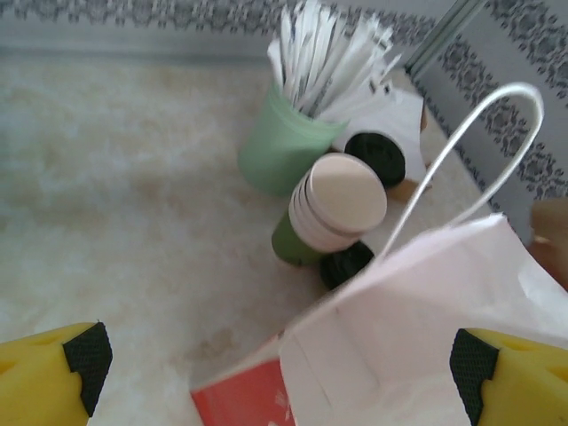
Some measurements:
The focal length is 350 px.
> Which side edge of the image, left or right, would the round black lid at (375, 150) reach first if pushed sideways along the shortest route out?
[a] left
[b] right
b
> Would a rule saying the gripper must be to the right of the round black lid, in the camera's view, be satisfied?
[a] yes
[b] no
b
